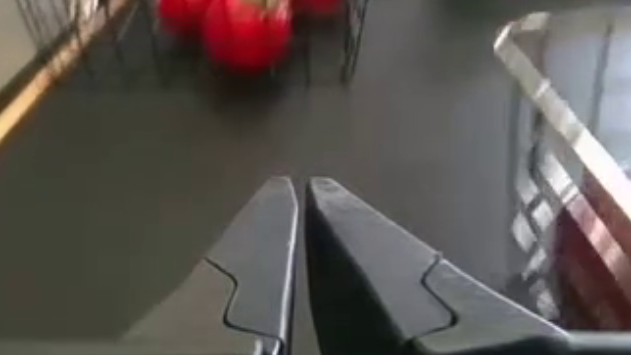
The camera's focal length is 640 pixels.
depth from camera for the spot at pixel (181,350) -> approx. 3.6 centimetres
i need the depth for the spot at pixel (212,108) -> approx. 47.8 centimetres
Taking depth into account, what's the distance between the spot at pixel (582,265) and the spot at pixel (357,20)? -> approx. 38.6 centimetres
in the picture how much farther away the spot at pixel (332,38) is than the spot at pixel (582,265) -> approx. 30.6 centimetres
Is the spot at pixel (245,136) nearer the camera than the spot at pixel (145,303), or is it the reverse? -> the spot at pixel (145,303)
the camera and the spot at pixel (357,20) more than 47 centimetres apart? -> yes
